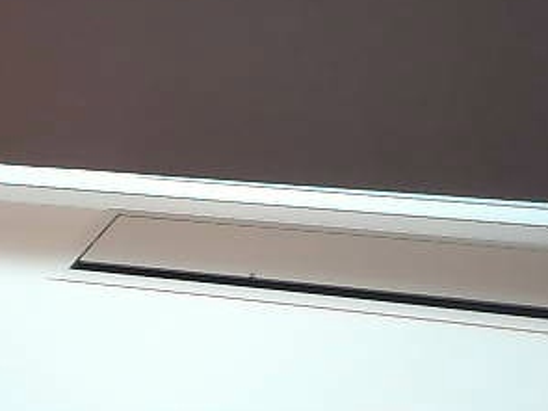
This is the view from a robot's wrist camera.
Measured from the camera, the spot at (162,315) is 0.503 m away.
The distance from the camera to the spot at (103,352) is 0.463 m.
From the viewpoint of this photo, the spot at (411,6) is 0.569 m away.
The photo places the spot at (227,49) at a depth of 0.604 m.
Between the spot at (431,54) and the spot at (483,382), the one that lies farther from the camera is the spot at (431,54).
